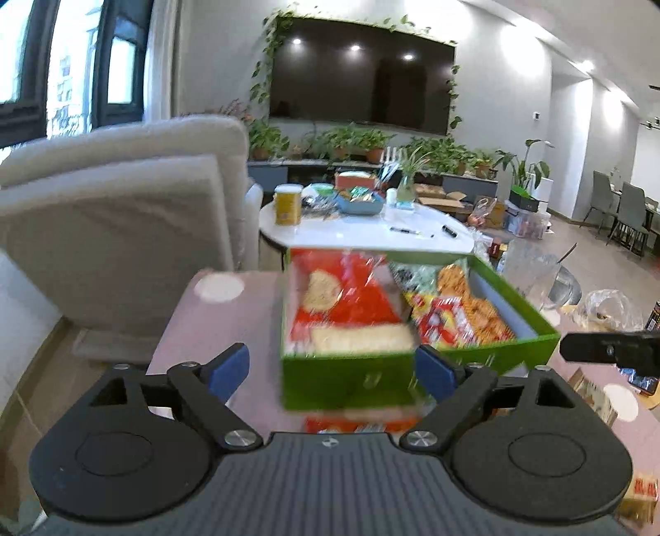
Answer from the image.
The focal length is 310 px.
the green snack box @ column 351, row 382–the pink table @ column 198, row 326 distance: 0.21 m.
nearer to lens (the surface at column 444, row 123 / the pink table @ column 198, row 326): The pink table @ column 198, row 326.
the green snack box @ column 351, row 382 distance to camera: 0.24 m.
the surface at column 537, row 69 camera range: 2.24 m.
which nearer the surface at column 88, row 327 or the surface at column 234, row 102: The surface at column 88, row 327.
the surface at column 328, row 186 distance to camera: 1.27 m.
